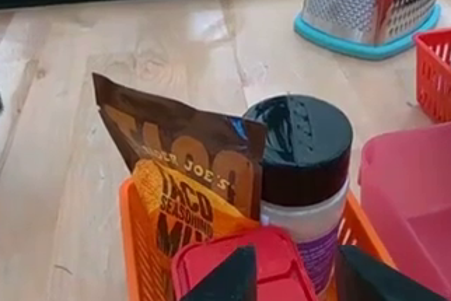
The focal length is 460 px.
If you stood in front of the camera looking at it, would the orange tray at pixel column 150, row 282 be on your right? Yes
Compared with the spot now at the image centre, does the orange tray at pixel column 150, row 282 slip out of the picture earlier or later when the camera turns right? Earlier
